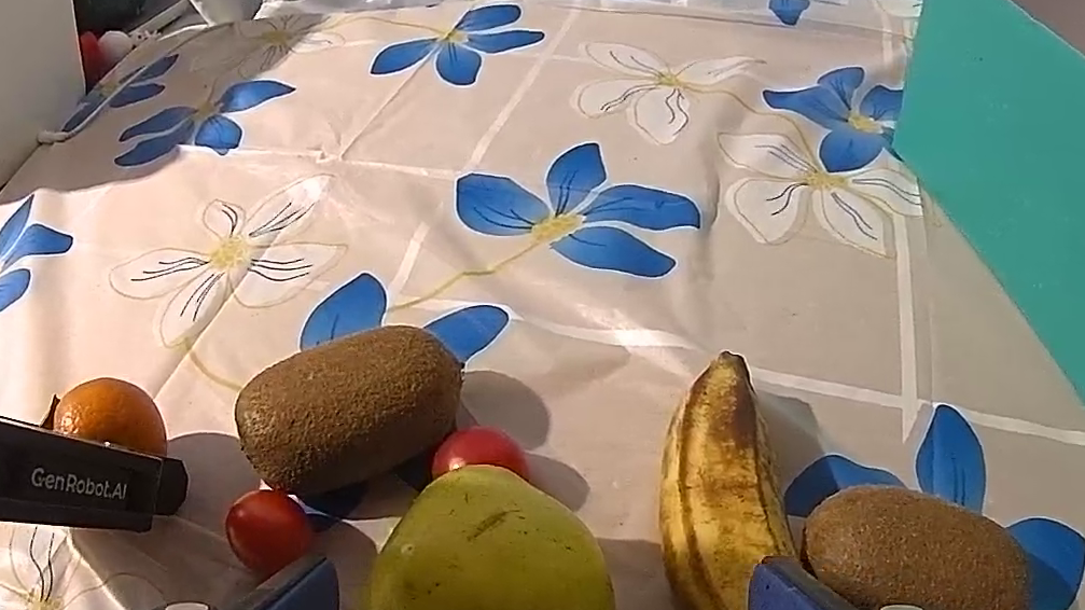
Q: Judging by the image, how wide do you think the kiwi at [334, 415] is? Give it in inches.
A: Around 1.7 in, I'd say.
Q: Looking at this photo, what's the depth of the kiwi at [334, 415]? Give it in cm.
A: The depth is 22.6 cm.
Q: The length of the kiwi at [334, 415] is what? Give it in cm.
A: About 7.0 cm, I think.
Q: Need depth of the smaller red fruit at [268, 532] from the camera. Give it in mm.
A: 218 mm, roughly.
